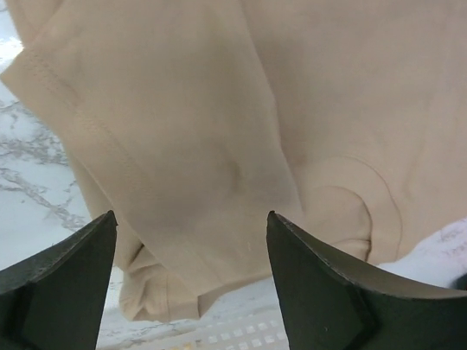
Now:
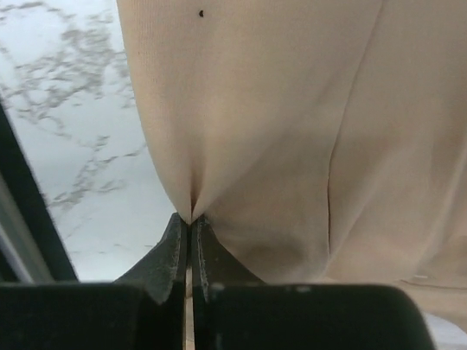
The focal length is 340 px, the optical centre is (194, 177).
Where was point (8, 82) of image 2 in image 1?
out of view
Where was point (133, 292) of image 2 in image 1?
on the gripper
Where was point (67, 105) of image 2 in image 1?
out of view
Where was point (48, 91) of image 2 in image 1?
out of view
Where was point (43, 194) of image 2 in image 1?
out of view
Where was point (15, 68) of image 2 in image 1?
out of view
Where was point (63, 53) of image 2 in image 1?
out of view
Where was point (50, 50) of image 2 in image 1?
out of view
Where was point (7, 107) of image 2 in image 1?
out of view
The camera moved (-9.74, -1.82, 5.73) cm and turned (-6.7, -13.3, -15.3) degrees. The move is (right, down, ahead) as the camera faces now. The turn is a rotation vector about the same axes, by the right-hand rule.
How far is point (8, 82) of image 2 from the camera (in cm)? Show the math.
Match in image 1: out of view, so can't triangulate
Depth by eye: about 15.1 cm
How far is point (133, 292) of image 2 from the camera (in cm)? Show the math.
Match in image 1: it moves with the camera, so can't triangulate
Depth by eye: about 3.5 cm
